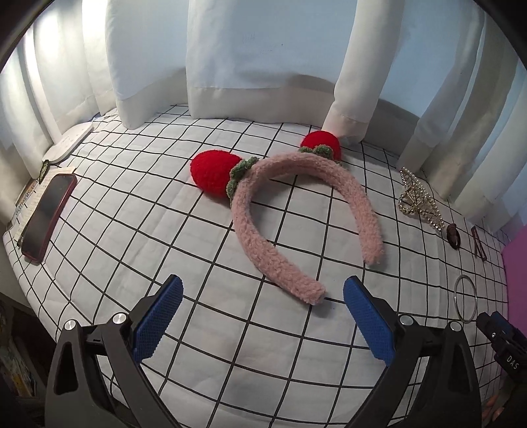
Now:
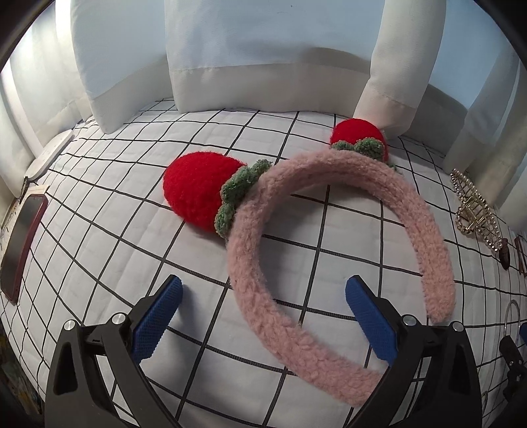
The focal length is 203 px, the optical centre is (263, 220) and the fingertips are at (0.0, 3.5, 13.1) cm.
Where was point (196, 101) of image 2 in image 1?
[207, 111]
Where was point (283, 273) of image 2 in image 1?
[263, 222]
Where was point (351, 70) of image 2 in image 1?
[324, 92]
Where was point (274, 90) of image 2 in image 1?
[265, 107]
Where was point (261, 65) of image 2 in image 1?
[257, 88]
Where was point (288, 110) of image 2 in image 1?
[275, 121]
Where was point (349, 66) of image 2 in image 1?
[323, 89]
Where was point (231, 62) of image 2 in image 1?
[235, 85]
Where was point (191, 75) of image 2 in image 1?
[205, 92]
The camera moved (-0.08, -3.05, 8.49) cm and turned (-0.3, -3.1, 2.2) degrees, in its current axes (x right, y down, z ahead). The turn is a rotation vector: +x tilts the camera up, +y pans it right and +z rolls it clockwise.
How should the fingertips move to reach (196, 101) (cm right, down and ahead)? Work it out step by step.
Same point in image 1: (207, 111)
Lens distortion: large, but it mostly cancels out here
With the camera's turn undone = (207, 111) rotated by (0.3, 3.1, -2.2) degrees = (214, 113)
Shift in x = 214 - 196 = 18 px
Pixels from centre = 214 - 263 = -49 px
Depth = (focal length * move right - pixels from centre * move ahead) / shift = (203 * (-0.08) - (-49) * 8.49) / 18 = (-16.24 - (-416.01)) / 18 = 399.77 / 18 = 22.2 cm
Right of the camera ≈ -8.8 cm
Down from the camera ≈ -15.6 cm
From the fingertips = (right, down, depth) - fingertips = (-8.8, -15.6, 22.2) - (0.0, 3.5, 13.1) = (-8.8, -19.1, 9.1) cm
Is that point where the fingertips would close? no
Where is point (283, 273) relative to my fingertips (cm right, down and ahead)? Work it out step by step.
Same point in image 1: (263, 222)
Lens distortion: small
With the camera's turn undone = (263, 222) rotated by (0.3, 3.1, -2.2) degrees = (274, 221)
Shift in y = 221 - 273 = -52 px
Pixels from centre = 221 - 220 = 1 px
Depth = (focal length * move down - pixels from centre * move ahead) / shift = (203 * (-3.05) - 1 * 8.49) / (-52) = (-619.15 - 8.49) / (-52) = -627.64 / (-52) = 12.1 cm
Right of the camera = (x - centre x) * depth / focal length = (283 - 263) * 12.1 / 203 = 1.2 cm
Down from the camera = (y - centre y) * depth / focal length = (273 - 220) * 12.1 / 203 = 3.2 cm
From the fingertips = (right, down, depth) - fingertips = (1.2, 3.2, 12.1) - (0.0, 3.5, 13.1) = (1.2, -0.3, -1.0) cm
Is that point where the fingertips would close? yes
